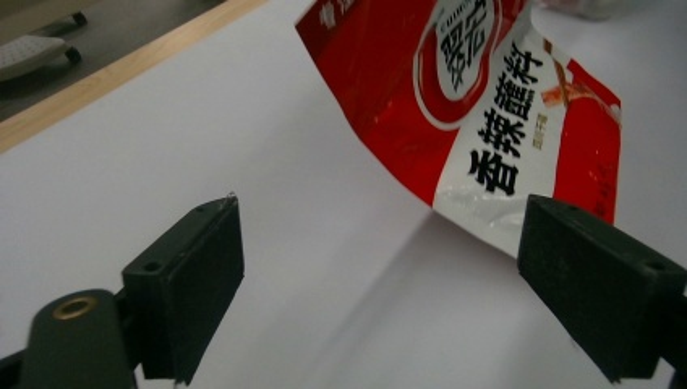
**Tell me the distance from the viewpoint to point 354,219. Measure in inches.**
around 9.0 inches

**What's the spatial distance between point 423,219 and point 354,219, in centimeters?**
around 4.5 centimeters

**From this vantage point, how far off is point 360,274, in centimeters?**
around 20.7 centimeters

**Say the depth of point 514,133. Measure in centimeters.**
around 19.1 centimeters

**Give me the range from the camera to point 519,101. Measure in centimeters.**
around 19.8 centimeters

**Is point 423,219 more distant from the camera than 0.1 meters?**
yes

